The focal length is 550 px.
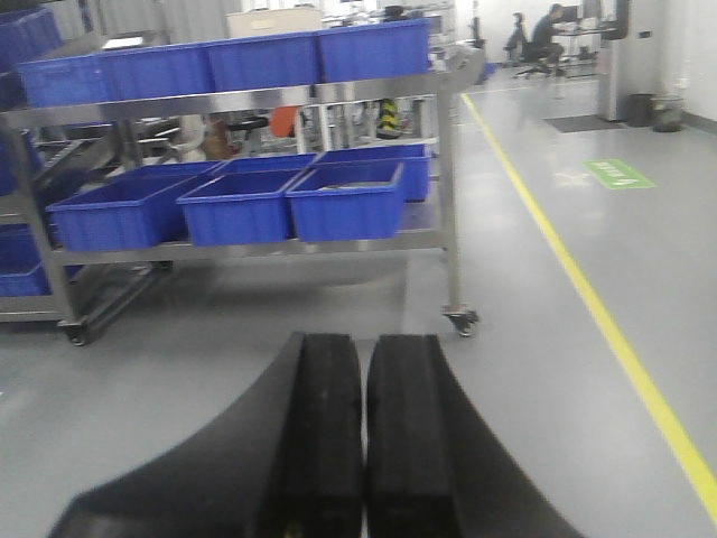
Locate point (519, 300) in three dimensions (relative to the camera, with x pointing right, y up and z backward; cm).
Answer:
(64.2, -21.1, -205.8)

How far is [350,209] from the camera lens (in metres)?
1.757

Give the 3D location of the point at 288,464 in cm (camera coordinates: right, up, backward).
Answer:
(-0.8, -3.2, -8.0)

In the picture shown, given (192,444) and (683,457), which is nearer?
(192,444)

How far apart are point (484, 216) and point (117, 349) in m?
1.895

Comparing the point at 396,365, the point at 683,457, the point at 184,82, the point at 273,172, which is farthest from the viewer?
the point at 273,172

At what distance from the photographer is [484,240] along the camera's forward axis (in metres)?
2.650

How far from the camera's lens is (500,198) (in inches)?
126.92

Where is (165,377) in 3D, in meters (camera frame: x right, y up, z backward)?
(-0.598, -0.443, -1.856)

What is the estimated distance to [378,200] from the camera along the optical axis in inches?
68.20

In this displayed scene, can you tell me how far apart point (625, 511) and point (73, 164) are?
2156 millimetres

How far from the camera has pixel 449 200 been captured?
176.7 centimetres

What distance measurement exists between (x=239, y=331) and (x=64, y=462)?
72.4cm

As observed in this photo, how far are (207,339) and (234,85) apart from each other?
919 mm

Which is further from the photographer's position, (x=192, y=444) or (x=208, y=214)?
(x=208, y=214)

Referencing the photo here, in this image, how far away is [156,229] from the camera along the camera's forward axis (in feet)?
6.274

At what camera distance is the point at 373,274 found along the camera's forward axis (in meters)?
2.444

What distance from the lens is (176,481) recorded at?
0.217 feet

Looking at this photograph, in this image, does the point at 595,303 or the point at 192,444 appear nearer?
the point at 192,444

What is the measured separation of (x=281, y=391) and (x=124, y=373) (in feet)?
6.588

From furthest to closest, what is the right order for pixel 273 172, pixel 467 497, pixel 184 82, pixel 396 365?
pixel 273 172 → pixel 184 82 → pixel 396 365 → pixel 467 497

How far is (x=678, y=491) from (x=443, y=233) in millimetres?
909

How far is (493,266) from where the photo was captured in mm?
2374
